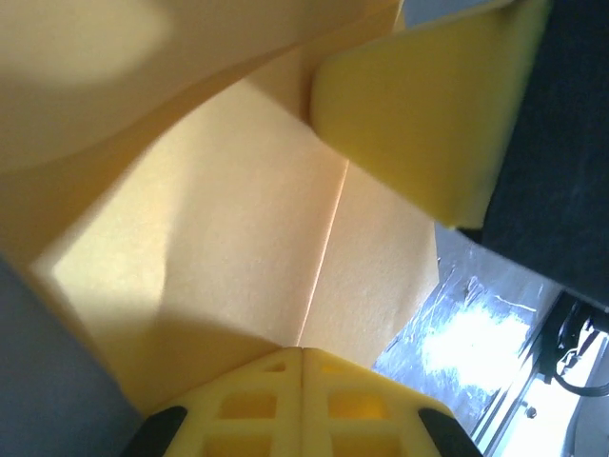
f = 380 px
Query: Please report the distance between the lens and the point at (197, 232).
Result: 0.066 metres
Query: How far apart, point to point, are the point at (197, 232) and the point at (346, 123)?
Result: 0.034 metres
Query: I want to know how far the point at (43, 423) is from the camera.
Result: 0.058 metres
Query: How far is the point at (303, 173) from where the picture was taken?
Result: 0.080 metres
